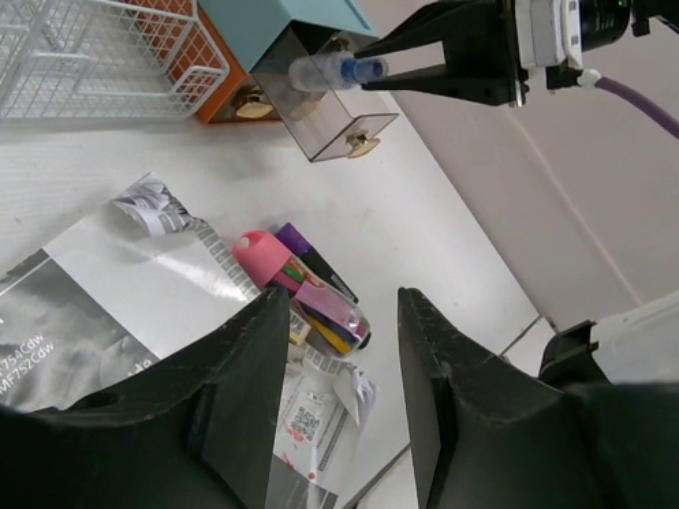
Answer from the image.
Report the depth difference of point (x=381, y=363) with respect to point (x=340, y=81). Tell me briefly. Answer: It's 7.8 centimeters deeper.
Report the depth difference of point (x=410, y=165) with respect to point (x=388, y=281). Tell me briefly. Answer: It's 21.5 centimeters deeper.
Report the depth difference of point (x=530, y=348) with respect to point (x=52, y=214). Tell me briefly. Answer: It's 38.8 centimeters deeper.
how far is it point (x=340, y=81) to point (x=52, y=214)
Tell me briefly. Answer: Just about 24.2 centimeters.
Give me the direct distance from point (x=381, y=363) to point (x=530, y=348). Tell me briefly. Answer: Around 33.4 centimeters.
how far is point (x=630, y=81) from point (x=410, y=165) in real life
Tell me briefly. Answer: roughly 33.6 centimeters
